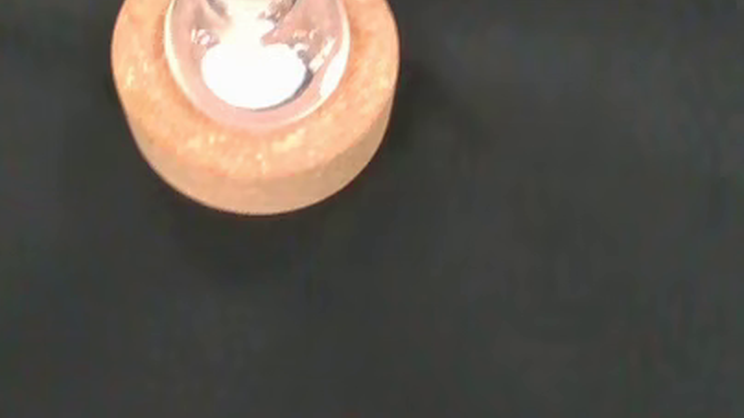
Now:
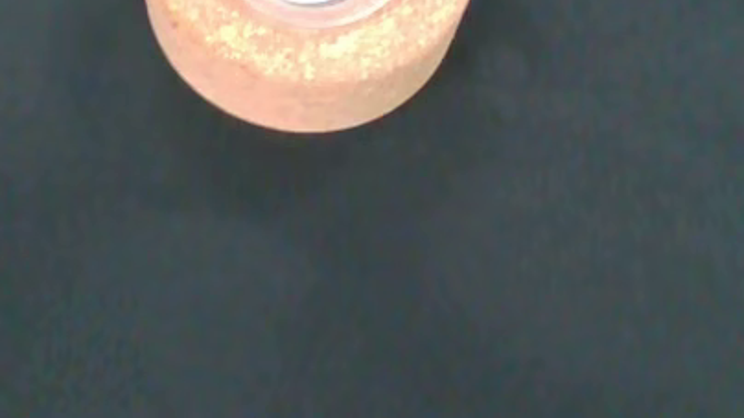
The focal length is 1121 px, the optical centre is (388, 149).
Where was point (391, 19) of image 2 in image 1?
[329, 114]
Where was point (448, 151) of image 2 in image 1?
[395, 216]
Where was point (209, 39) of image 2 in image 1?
[180, 150]
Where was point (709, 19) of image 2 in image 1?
[608, 76]
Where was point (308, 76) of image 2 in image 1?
[265, 170]
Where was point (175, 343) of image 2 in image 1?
[181, 404]
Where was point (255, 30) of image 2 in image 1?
[217, 138]
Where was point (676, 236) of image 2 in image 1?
[596, 265]
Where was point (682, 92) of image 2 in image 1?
[590, 142]
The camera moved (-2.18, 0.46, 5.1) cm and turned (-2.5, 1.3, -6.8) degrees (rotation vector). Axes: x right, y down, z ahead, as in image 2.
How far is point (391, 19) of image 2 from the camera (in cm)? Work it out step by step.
Match in image 1: (329, 114)
Lens distortion: small
Without the rotation = (329, 114) rotated by (2.5, -1.3, 6.8) degrees = (311, 57)
Parallax in x = 311 - 391 = -80 px
Pixels from centre = 311 - 388 = -77 px
Depth = (focal length · move right - pixels from centre · move ahead) / parallax = (1121 · (-2.18) - (-77) · 5.1) / (-80) = (-2443.78 - (-392.7)) / (-80) = -2051.08 / (-80) = 25.6 cm
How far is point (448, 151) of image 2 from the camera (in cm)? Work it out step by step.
Match in image 1: (395, 216)
Lens distortion: small
Without the rotation = (395, 216) rotated by (2.5, -1.3, 6.8) degrees = (365, 166)
Parallax in x = 365 - 448 = -83 px
Pixels from centre = 365 - 388 = -23 px
Depth = (focal length · move right - pixels from centre · move ahead) / parallax = (1121 · (-2.18) - (-23) · 5.1) / (-83) = (-2443.78 - (-117.3)) / (-83) = -2326.48 / (-83) = 28.0 cm
